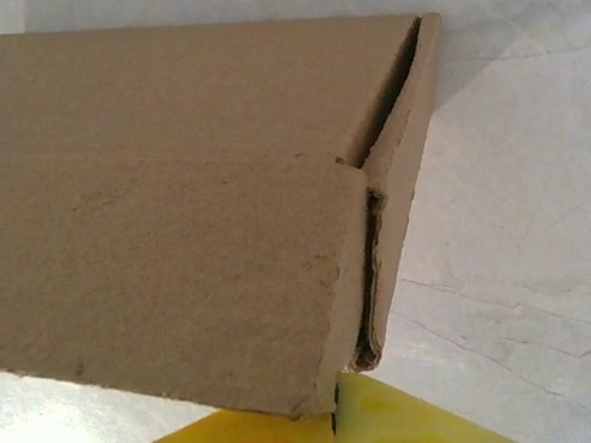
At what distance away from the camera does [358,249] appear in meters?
0.09

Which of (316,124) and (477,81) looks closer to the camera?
(316,124)

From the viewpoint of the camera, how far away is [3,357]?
0.08 m

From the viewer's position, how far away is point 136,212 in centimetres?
9.1

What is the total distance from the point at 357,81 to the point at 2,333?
89 millimetres

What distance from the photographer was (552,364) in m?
0.24

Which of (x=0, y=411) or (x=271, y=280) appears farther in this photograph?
(x=0, y=411)

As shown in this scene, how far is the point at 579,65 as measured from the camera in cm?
19.7

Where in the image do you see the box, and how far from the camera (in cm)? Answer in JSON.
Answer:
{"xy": [120, 236], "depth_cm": 8.9}

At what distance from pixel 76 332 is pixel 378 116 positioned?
0.238 ft

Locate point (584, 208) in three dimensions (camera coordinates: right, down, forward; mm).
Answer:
(114, -5, 212)

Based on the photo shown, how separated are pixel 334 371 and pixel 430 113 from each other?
15.6cm

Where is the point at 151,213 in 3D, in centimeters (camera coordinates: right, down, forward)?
(-2.3, -0.1, 9.0)

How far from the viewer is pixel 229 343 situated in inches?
2.95

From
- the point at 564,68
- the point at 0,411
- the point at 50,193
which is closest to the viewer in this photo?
the point at 50,193

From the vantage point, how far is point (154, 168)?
0.10 meters

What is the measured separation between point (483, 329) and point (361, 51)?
0.465 feet

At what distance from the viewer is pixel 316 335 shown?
0.242 feet
